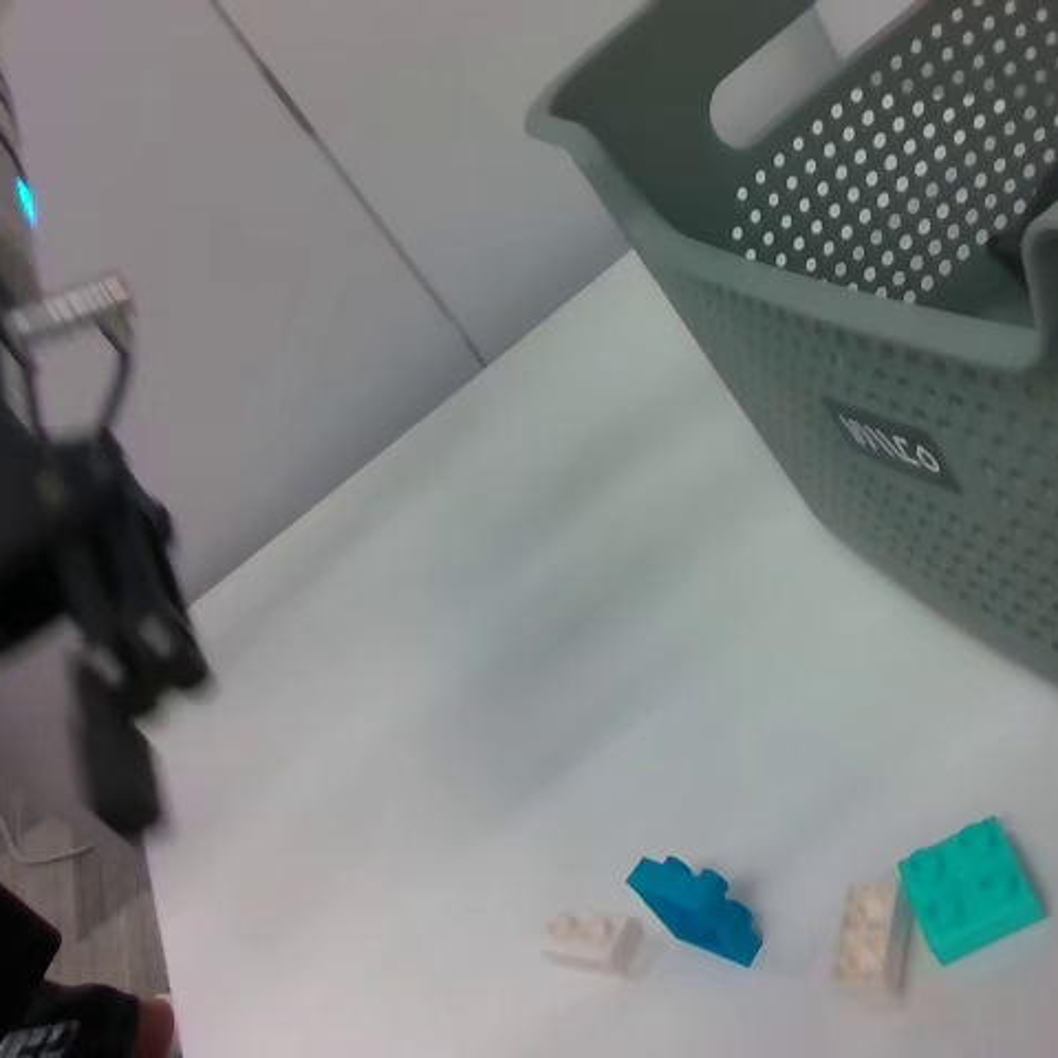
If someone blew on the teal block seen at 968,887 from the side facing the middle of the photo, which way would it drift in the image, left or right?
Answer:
right
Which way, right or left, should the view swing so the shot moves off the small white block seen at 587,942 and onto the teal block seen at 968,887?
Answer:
right
